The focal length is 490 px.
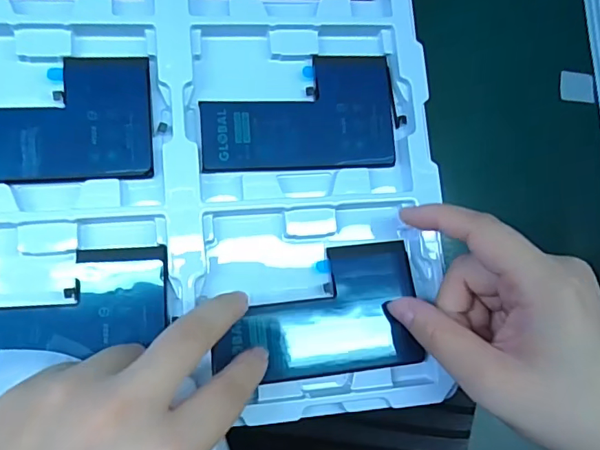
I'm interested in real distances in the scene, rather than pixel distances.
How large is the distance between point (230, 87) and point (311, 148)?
0.057 meters

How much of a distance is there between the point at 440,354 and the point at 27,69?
25.1 cm

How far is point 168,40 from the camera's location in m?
0.255

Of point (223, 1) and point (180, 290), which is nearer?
point (180, 290)

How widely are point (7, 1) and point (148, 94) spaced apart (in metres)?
0.087

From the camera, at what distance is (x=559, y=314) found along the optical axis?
20.5 cm

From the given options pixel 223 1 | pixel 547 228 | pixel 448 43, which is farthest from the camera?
pixel 448 43

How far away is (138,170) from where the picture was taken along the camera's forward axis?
24.9 centimetres

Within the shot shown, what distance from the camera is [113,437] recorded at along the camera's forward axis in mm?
160

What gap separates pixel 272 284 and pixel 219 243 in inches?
1.42

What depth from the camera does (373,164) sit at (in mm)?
277

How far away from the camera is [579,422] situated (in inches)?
8.02

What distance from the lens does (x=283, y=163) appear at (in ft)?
0.870

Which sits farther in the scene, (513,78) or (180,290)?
(513,78)

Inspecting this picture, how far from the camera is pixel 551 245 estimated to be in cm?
38.0

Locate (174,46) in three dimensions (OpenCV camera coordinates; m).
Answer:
(-0.067, -0.095, 0.255)

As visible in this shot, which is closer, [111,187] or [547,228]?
[111,187]

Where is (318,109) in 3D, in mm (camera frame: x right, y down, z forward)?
(10, -65, 275)

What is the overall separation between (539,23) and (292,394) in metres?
0.332

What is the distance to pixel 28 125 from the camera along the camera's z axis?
9.35 inches

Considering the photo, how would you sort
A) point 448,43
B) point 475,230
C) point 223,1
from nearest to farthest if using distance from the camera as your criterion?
1. point 475,230
2. point 223,1
3. point 448,43

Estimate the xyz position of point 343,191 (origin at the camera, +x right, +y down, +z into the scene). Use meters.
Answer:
(0.024, -0.018, 0.270)

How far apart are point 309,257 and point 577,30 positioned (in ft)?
0.860
